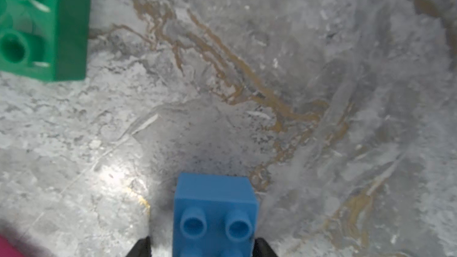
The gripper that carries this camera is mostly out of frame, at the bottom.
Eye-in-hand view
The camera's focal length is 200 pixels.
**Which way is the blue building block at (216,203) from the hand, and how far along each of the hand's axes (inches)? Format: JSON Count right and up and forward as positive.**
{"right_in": 0.2, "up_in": 1.3, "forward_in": -0.2}

